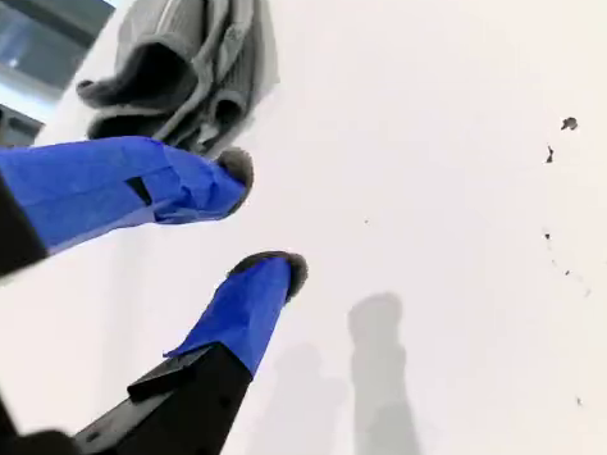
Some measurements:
The depth at the surface at x=511, y=408 is 12.7 cm.
Along the camera's viewing axis, the surface at x=287, y=241 is 21.7 cm out.
The distance between the lens and the surface at x=365, y=346 is 16.8 cm.
Comparing the surface at x=484, y=80 and the surface at x=215, y=132, the more distant object is the surface at x=215, y=132.
The surface at x=323, y=28 lies at roughly 25.5 cm from the camera.
The surface at x=281, y=164 has a depth from the camera of 24.0 cm.
